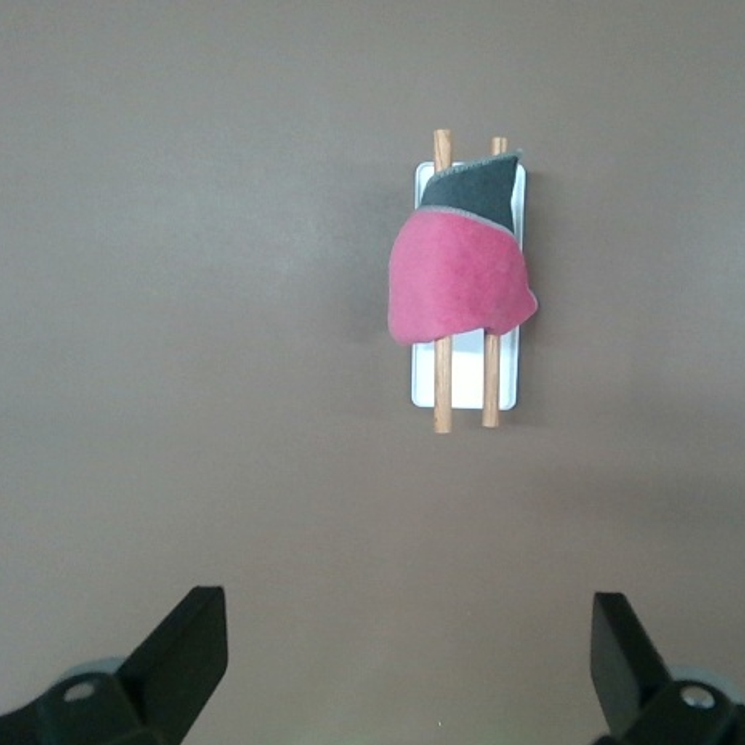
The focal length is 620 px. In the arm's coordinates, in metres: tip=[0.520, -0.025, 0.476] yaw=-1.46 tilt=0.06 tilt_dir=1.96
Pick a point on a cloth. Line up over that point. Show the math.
Cloth: pixel (457, 271)
Going straight down, the gripper lands at: (468, 404)
Error right in the image ~ -0.004 m
Error up in the image ~ 0.122 m
Image right, in the arm's axes = (cos(yaw), sin(yaw)) = (cos(-1.46), sin(-1.46)) = (0.111, -0.994)
Image up, in the arm's axes = (-sin(yaw), cos(yaw)) = (0.994, 0.111)
Move = error right * image right + error up * image up = -0.004 * (0.111, -0.994) + 0.122 * (0.994, 0.111) = (0.121, 0.018) m
Target = tip + move = (0.520, -0.025) + (0.121, 0.018) = (0.641, -0.007) m
Distance to move = sqrt(0.121**2 + 0.018**2) = 0.122 m
Lined up before the move (within 0.02 m)? 0.122 >= 0.02, so no
